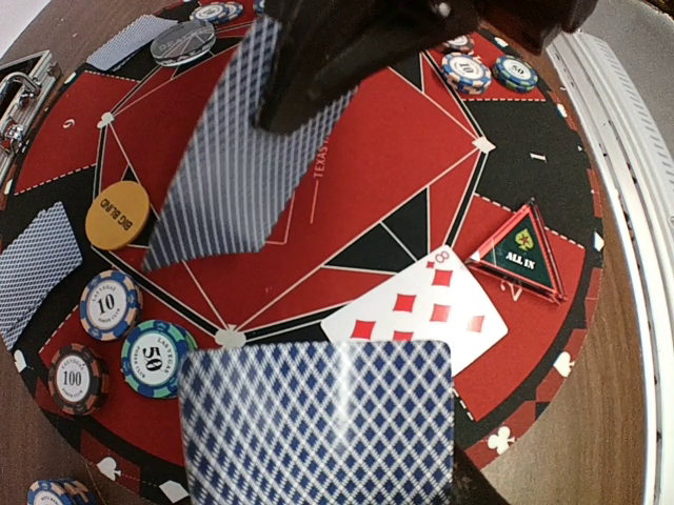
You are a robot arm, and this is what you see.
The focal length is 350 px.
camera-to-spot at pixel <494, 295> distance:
18.8 cm
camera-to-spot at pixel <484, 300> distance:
18.5 cm
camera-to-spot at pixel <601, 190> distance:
22.6 cm
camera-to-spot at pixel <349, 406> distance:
6.1 cm
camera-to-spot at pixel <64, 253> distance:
18.0 cm
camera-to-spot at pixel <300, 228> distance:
19.5 cm
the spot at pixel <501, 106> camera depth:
24.3 cm
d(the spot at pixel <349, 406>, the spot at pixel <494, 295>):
15.3 cm
